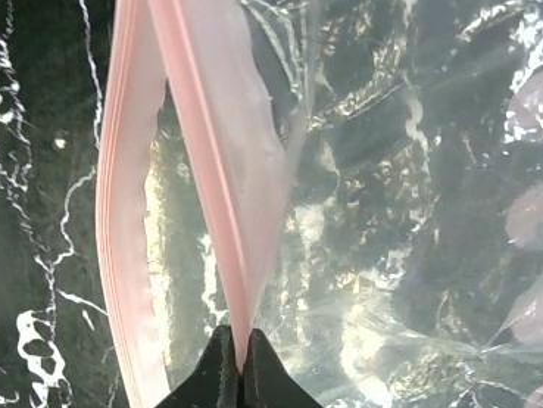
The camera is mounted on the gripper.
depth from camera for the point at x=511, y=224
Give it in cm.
25.1 cm or so.
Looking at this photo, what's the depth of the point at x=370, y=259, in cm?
The camera is 26.2 cm from the point at x=370, y=259.
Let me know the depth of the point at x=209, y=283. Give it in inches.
Maybe 10.8 in.
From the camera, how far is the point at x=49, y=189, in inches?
10.8 in or so.
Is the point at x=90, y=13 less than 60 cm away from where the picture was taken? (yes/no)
Yes.
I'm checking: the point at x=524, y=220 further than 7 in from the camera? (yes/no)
Yes.
